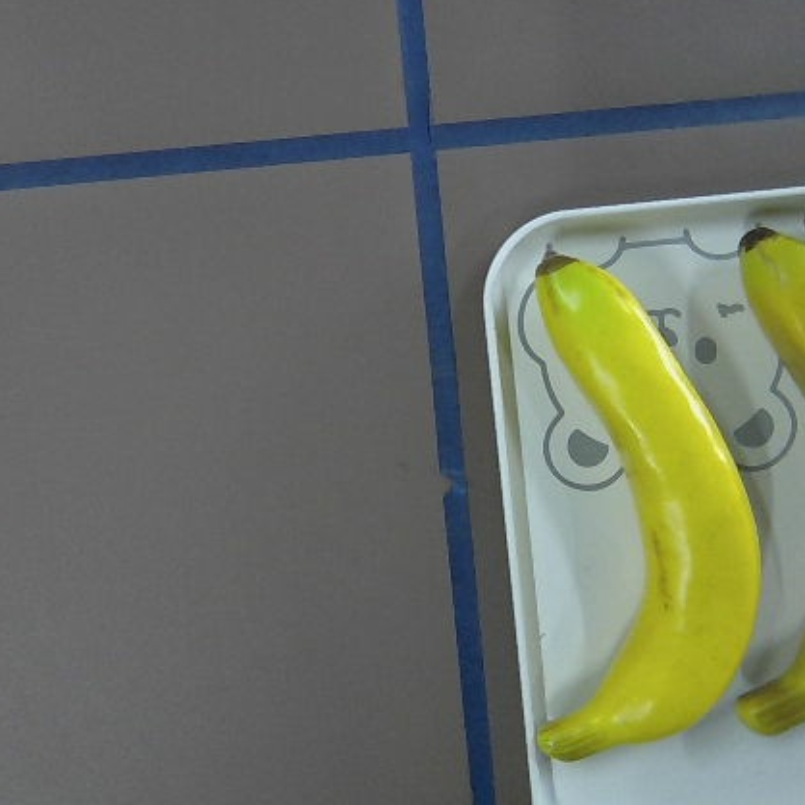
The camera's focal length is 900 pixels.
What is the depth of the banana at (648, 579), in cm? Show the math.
True span ~ 16.0 cm
Opposite edges: (647, 314), (649, 738)
Span in the image = sqrt((649 - 647)**2 + (738 - 314)**2) = 424 px
Distance = focal length * true span / span in the image = 900 * 16.0 / 424 = 34.0 cm
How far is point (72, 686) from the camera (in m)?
0.353
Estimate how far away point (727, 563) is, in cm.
33.2
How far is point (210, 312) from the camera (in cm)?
34.9
